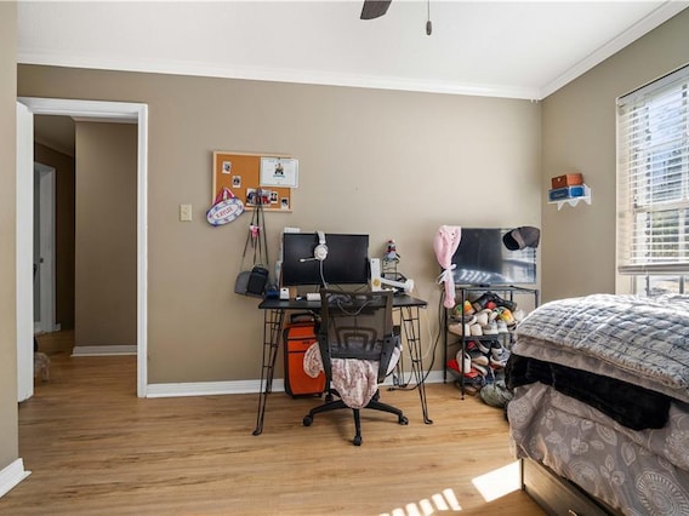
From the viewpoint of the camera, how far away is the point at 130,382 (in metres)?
2.91

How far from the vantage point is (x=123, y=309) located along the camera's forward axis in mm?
3733

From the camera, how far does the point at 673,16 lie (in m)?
2.02

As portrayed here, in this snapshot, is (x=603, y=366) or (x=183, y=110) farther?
(x=183, y=110)

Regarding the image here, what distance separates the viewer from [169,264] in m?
2.66

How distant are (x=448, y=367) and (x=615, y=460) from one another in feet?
6.11

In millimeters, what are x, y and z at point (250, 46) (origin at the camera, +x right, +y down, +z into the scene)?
(-645, -1451, 2417)

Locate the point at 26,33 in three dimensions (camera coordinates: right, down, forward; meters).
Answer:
(-2.08, -1.47, 2.29)

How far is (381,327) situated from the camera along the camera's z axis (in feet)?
6.67

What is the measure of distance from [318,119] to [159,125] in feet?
3.93

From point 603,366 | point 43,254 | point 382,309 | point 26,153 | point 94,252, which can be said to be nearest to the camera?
point 603,366

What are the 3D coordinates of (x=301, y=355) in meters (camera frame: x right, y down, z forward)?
(-0.31, 0.71, 2.57)

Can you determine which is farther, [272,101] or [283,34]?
[272,101]

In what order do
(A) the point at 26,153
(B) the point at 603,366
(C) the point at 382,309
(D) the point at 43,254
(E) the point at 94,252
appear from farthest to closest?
(D) the point at 43,254 > (E) the point at 94,252 > (A) the point at 26,153 > (C) the point at 382,309 > (B) the point at 603,366

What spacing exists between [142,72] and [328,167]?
1.54m

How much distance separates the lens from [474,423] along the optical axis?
2.26 meters

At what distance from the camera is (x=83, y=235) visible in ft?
12.1

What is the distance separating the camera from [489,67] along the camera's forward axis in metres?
2.70

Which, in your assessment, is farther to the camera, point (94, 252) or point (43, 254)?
point (43, 254)

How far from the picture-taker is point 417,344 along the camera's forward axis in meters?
2.94

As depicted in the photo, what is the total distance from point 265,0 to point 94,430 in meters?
2.70

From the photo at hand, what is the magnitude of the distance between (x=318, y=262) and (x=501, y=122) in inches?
78.9

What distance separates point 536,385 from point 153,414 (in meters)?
2.29
